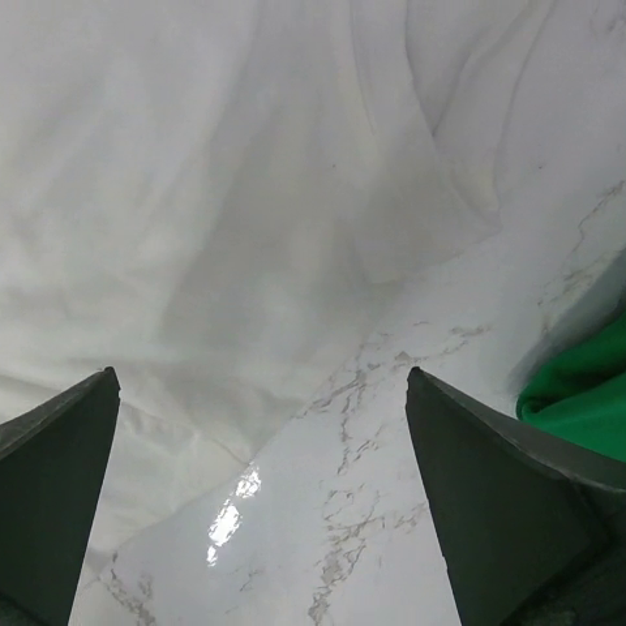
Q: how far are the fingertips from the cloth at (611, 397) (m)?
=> 0.133
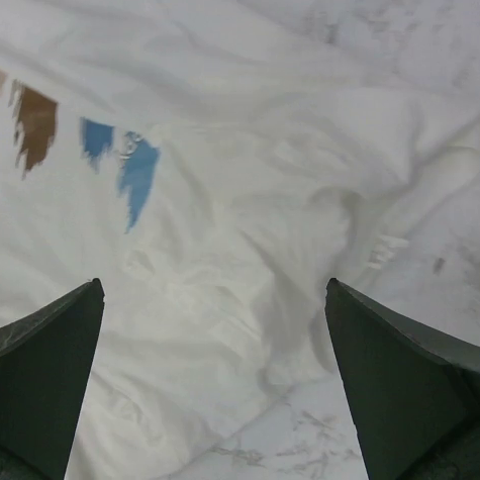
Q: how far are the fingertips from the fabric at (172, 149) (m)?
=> 0.172
